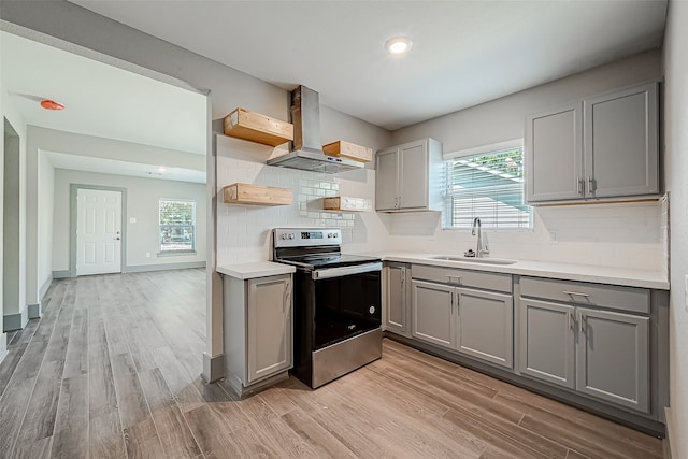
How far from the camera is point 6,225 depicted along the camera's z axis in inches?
140

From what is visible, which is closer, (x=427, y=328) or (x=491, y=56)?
(x=491, y=56)

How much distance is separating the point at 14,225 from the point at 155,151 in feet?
7.83

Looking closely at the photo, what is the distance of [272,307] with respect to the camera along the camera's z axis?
222cm

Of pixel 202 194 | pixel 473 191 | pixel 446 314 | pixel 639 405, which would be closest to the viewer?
pixel 639 405

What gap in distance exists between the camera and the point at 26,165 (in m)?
3.95

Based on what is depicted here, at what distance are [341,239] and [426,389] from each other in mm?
1651

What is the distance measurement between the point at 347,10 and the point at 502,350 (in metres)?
2.62

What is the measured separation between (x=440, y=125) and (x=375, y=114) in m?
0.76

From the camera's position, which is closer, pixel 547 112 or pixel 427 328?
pixel 547 112

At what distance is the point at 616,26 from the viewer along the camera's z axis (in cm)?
190

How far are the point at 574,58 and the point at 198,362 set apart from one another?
155 inches

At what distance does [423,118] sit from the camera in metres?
3.54

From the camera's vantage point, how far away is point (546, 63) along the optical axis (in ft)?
7.63

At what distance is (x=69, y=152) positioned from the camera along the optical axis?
459 centimetres

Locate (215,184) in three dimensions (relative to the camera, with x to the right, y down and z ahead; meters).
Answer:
(-1.03, -0.36, 2.39)

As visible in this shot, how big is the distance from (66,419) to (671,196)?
147 inches

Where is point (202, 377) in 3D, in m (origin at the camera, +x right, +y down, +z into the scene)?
(-1.14, 1.19, 2.41)

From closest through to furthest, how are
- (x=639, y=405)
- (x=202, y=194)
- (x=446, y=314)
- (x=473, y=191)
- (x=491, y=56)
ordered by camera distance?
1. (x=639, y=405)
2. (x=491, y=56)
3. (x=446, y=314)
4. (x=473, y=191)
5. (x=202, y=194)

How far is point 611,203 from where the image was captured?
2275 mm

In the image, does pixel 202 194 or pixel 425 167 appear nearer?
pixel 425 167

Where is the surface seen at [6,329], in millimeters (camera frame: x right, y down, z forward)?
(-3829, 1136, 3396)

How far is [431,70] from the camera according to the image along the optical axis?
97.0 inches
